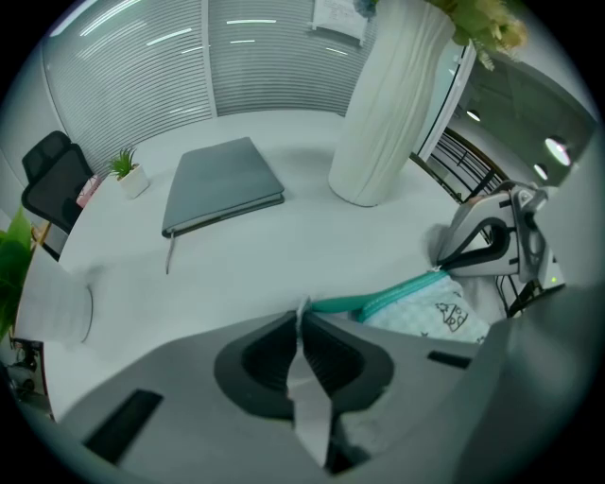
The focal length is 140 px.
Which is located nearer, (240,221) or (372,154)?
(372,154)

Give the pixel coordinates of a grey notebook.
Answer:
(222, 184)

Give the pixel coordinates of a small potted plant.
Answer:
(128, 171)

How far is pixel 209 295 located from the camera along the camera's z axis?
4.88 inches

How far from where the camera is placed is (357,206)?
199 millimetres

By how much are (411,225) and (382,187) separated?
0.084 m

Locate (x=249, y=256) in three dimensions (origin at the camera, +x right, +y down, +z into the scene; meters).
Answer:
(-0.057, 0.016, 0.150)

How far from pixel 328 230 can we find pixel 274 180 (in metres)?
0.119

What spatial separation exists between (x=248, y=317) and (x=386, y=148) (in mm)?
213

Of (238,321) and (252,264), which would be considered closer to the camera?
(238,321)

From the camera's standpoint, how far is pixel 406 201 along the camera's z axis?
21.6 cm

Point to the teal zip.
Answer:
(378, 303)

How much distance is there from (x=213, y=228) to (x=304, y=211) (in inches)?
4.92

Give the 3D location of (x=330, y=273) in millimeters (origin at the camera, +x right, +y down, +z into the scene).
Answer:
(30, 32, 142)

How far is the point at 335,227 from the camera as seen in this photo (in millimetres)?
176

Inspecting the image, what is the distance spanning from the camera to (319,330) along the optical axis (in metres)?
0.081

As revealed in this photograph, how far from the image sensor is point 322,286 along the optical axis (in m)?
0.134

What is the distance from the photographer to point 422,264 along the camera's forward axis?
14.8 cm

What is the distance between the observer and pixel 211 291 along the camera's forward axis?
0.126m
